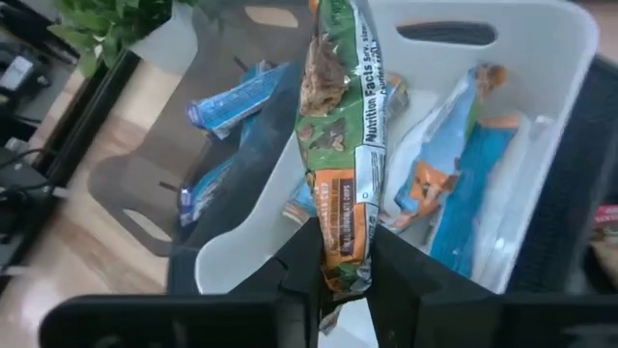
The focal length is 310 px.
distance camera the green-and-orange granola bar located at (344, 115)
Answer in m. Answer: about 0.088 metres
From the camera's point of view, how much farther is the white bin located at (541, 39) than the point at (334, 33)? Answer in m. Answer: about 0.059 metres
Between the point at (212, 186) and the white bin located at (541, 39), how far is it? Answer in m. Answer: about 0.229 metres
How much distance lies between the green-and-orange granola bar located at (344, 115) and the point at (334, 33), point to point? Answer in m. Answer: about 0.025 metres
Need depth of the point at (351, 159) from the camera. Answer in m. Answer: about 0.086 metres
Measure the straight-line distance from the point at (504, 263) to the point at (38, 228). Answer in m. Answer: about 0.506 metres
